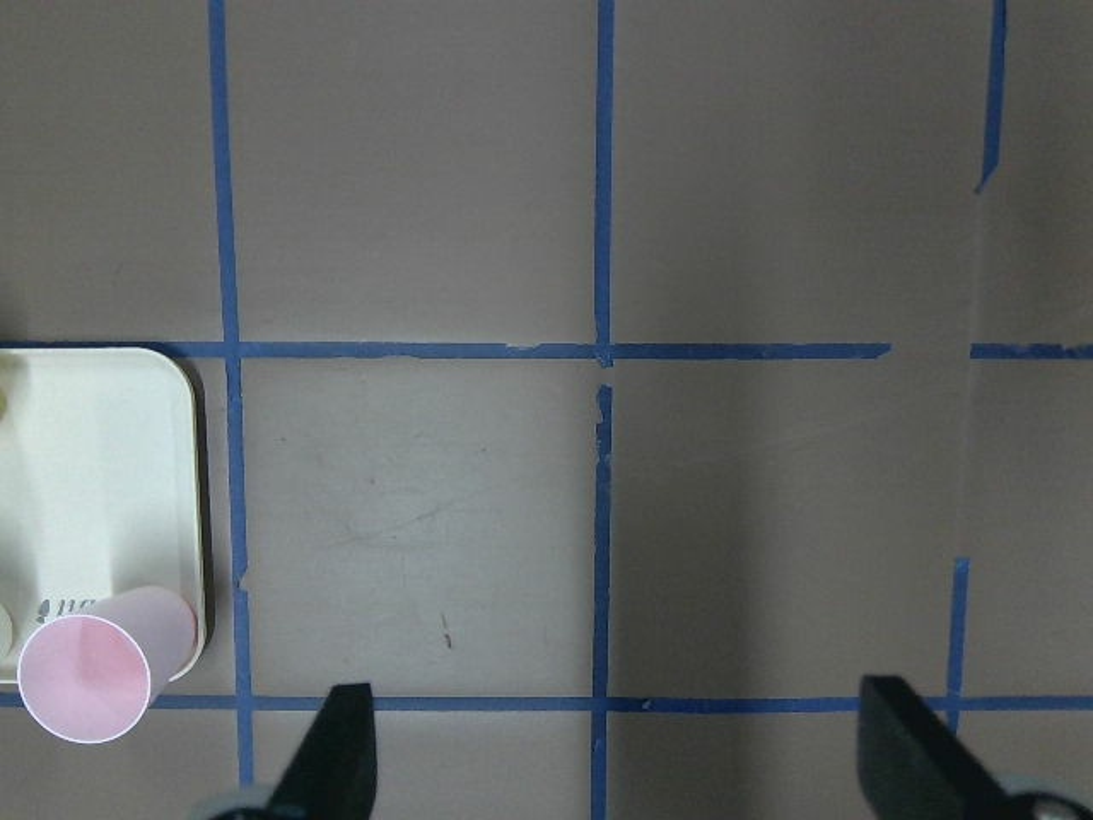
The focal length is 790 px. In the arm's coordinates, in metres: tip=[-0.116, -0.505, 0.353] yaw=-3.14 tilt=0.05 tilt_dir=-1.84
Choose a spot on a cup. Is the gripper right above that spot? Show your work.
Cup: pixel (99, 661)
Going straight down, the gripper lands at: (568, 463)
Offset right in the picture ≈ -0.288 m
Offset up in the picture ≈ -0.111 m
Picture right, in the arm's axes = (cos(yaw), sin(yaw)) = (cos(-3.14), sin(-3.14)) = (-1.000, -0.002)
Picture up, in the arm's axes = (-sin(yaw), cos(yaw)) = (0.002, -1.000)
Move = offset right * picture right + offset up * picture up = -0.288 * (-1.000, -0.002) + (-0.111) * (0.002, -1.000) = (0.288, 0.112) m
New position = tip + move = (-0.116, -0.505) + (0.288, 0.112) = (0.172, -0.393) m
Distance to move = sqrt(0.288^2 + 0.112^2) = 0.309 m
Lined up (within 0.02 m)? 0.309 >= 0.02, so no
